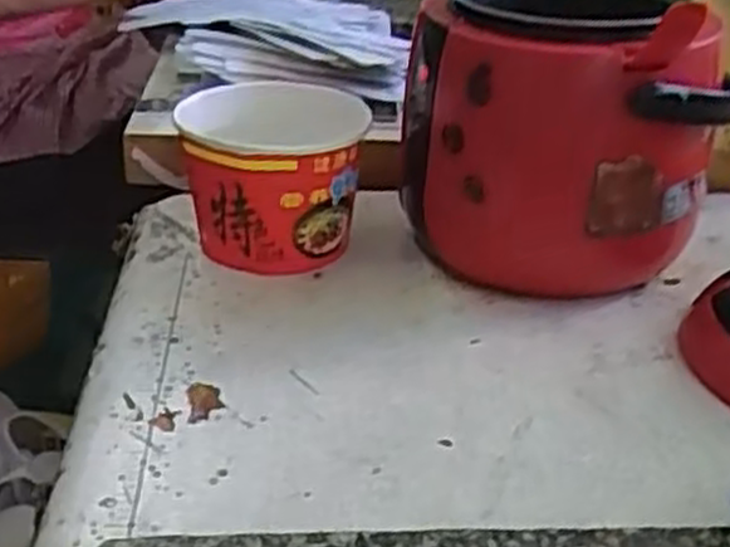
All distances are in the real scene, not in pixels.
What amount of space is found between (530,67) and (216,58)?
315mm

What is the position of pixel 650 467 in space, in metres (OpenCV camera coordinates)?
(0.131, 0.089, 0.466)

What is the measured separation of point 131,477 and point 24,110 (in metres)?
0.702

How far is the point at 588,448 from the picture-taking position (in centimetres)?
47.6

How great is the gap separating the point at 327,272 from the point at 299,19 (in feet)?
1.014

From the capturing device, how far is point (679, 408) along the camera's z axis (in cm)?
50.8

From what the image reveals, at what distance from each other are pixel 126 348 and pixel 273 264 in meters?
0.107

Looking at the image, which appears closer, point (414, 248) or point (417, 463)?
point (417, 463)

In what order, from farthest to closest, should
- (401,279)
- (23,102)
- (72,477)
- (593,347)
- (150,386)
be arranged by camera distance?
(23,102) > (401,279) > (593,347) > (150,386) > (72,477)

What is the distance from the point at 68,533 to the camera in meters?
0.423

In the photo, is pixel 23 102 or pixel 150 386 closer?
pixel 150 386

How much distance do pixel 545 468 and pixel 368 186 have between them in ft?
1.038

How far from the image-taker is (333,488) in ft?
1.475

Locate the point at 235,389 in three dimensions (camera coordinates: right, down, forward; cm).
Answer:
(-6.7, 6.0, 51.1)

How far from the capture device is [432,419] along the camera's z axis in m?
0.491

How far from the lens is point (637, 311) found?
1.939 feet

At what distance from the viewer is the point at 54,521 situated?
0.424 meters

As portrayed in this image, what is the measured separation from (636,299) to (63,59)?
2.457 ft

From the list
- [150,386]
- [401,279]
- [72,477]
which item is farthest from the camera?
[401,279]

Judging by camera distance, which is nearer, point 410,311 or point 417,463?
point 417,463

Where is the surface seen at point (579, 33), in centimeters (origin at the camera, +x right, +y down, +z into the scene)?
(11.2, -12.5, 52.8)

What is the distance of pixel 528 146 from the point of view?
1.804ft

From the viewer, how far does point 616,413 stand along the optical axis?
1.661 ft
